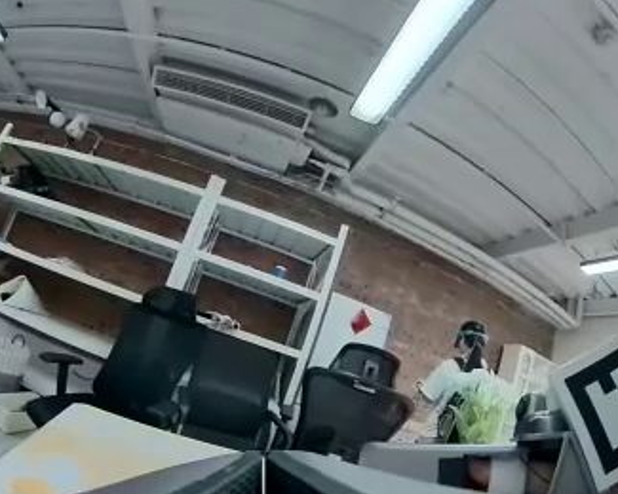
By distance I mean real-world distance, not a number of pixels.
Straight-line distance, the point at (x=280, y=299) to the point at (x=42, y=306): 6.5 ft.
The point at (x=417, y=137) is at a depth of 7.5 ft.
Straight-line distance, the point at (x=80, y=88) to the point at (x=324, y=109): 8.9 ft.
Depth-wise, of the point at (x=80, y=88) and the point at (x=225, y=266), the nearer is the point at (x=225, y=266).
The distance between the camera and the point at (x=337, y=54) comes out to 6.1 ft.
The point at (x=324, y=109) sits 6.0 ft from the camera.
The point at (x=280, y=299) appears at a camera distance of 7.9 ft.
